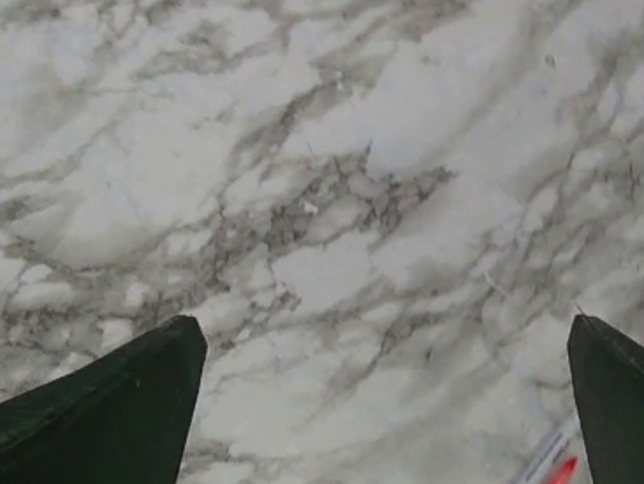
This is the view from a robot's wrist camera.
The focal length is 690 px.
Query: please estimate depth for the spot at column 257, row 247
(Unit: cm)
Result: 41.7 cm
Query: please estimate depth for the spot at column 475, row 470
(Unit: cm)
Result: 35.8 cm
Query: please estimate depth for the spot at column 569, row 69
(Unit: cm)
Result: 43.6 cm
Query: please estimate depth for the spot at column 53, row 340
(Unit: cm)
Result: 41.1 cm
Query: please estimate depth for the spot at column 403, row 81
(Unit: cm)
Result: 44.6 cm
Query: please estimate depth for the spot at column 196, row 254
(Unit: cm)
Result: 42.0 cm
